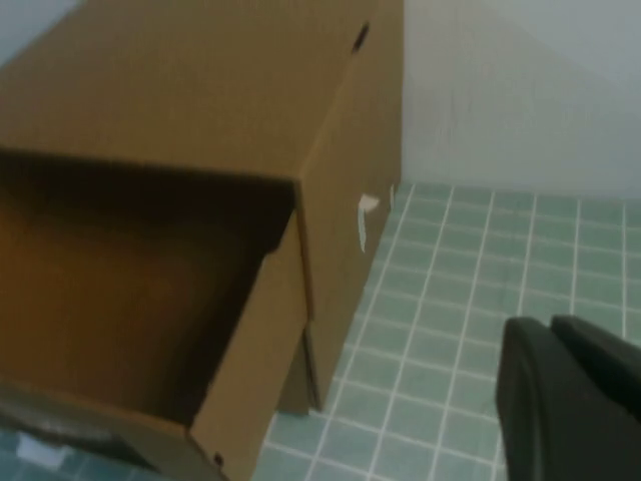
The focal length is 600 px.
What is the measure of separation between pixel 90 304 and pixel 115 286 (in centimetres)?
2.7

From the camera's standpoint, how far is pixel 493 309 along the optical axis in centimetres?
61.3

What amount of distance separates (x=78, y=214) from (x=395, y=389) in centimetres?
36.3

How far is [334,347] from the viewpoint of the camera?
21.56 inches

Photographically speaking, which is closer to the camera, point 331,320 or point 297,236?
point 297,236

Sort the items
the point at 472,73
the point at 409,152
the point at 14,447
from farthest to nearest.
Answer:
the point at 409,152
the point at 472,73
the point at 14,447

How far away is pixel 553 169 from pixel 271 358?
0.464 meters

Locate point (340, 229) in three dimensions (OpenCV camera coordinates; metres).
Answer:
(0.022, -0.014, 0.489)

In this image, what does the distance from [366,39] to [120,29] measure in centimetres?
22.4

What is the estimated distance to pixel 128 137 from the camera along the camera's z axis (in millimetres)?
423

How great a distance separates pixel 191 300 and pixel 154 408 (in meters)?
0.103

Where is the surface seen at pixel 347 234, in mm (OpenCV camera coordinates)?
(29, -11, 516)

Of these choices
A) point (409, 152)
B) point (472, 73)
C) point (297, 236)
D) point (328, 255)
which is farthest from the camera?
point (409, 152)

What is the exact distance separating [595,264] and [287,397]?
0.358 metres

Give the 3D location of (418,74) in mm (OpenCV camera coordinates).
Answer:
(119, -195, 684)

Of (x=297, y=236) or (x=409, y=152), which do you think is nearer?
(x=297, y=236)

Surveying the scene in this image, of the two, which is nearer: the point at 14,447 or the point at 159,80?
the point at 159,80

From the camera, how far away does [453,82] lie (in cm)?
67.9

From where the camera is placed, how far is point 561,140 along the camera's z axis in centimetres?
68.8

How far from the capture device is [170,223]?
60.7cm

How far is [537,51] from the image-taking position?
630 millimetres

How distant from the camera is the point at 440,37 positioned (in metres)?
0.651

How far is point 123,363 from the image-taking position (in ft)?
1.673
